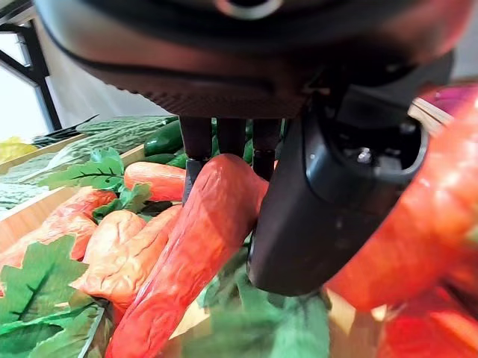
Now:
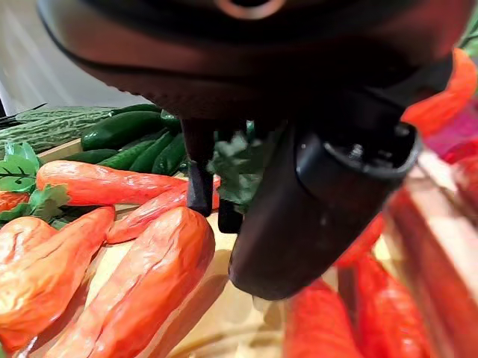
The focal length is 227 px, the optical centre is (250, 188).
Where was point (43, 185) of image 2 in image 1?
[132, 183]
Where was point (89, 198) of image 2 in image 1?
[166, 194]
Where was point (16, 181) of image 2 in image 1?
[105, 180]
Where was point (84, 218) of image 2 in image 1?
[166, 212]
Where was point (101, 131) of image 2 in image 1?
[161, 138]
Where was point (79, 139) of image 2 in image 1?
[142, 146]
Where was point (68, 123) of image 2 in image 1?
[131, 132]
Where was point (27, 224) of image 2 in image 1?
[123, 216]
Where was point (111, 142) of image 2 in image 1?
[168, 147]
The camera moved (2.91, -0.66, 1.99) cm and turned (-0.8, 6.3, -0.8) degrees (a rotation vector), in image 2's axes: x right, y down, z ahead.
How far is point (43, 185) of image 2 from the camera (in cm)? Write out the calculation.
In image 1: (132, 183)
Lens distortion: small
Corrected for the turn = (132, 183) rotated by (0.8, -6.3, 0.8) degrees = (98, 177)
Disparity in x = 98 - 43 = 55 px
Pixels from centre = 98 - 250 = -152 px
Depth = (focal length * move right - pixels from centre * move ahead) / disparity = (227 * 2.91 - (-152) * 1.99) / 55 = (660.57 - (-302.48)) / 55 = 963.05 / 55 = 17.5 cm
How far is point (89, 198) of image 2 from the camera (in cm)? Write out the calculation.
In image 1: (166, 194)
Lens distortion: small
Corrected for the turn = (166, 194) rotated by (0.8, -6.3, 0.8) degrees = (136, 190)
Disparity in x = 136 - 89 = 47 px
Pixels from centre = 136 - 250 = -114 px
Depth = (focal length * move right - pixels from centre * move ahead) / disparity = (227 * 2.91 - (-114) * 1.99) / 47 = (660.57 - (-226.86)) / 47 = 887.43 / 47 = 18.9 cm
